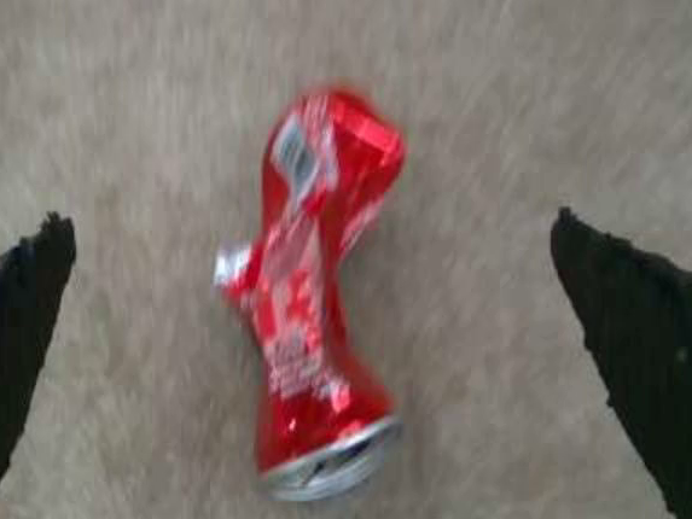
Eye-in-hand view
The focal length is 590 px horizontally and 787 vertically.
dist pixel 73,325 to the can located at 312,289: 12.8 centimeters
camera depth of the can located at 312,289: 20.0 centimeters
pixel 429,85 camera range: 32.6 centimeters
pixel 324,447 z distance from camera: 18.5 centimeters
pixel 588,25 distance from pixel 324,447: 25.9 centimeters
